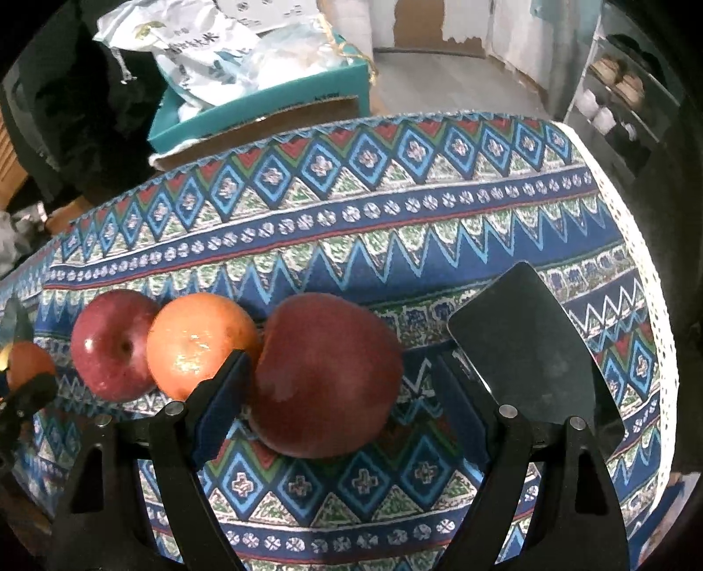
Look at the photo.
distance camera to the dark cleaver blade @ (523, 343) (cm): 12.8
distance camera to the spot at (132, 352) (cm): 11.5
distance camera to the spot at (135, 216) (cm): 19.0
distance camera to the spot at (436, 454) (cm): 12.0
distance camera to the spot at (317, 426) (cm): 9.1
